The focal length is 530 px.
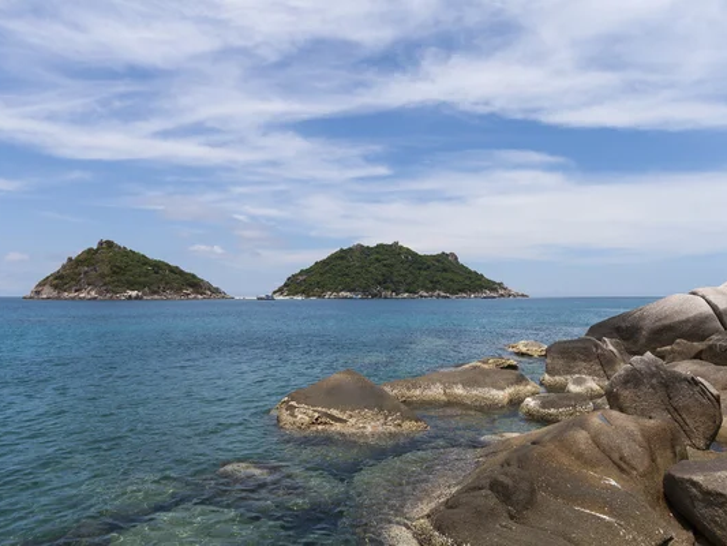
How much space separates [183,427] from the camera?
20791 mm

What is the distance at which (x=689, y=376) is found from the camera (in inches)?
597

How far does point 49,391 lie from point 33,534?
1921 centimetres

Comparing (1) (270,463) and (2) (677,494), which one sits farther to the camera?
(1) (270,463)

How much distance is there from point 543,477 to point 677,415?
640 cm

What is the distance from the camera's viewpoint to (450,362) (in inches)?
1552

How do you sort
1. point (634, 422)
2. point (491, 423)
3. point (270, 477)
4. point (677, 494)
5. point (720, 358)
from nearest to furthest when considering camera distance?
point (677, 494), point (634, 422), point (270, 477), point (491, 423), point (720, 358)

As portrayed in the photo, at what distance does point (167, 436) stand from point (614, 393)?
611 inches

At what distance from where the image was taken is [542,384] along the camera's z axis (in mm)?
29202

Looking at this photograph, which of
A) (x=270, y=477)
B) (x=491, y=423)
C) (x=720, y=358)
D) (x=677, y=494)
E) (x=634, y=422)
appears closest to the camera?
(x=677, y=494)

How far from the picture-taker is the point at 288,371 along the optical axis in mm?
35083

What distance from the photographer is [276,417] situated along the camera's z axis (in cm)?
2204

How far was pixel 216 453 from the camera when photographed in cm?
1738

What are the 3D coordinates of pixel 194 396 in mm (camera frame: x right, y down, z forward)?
(-8608, 6308, 27118)

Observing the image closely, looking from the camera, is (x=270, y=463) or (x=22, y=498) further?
(x=270, y=463)

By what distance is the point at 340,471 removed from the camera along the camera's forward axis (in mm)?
15466

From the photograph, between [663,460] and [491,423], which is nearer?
[663,460]

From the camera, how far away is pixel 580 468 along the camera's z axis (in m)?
11.5

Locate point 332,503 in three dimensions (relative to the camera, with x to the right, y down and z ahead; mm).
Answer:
(-785, 5790, 13289)

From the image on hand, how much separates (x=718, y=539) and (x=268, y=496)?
998 cm

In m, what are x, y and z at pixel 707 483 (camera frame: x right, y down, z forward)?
(6.56, 4.03, 9.88)

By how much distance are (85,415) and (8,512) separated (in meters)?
10.5

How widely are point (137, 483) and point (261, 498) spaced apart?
378 centimetres
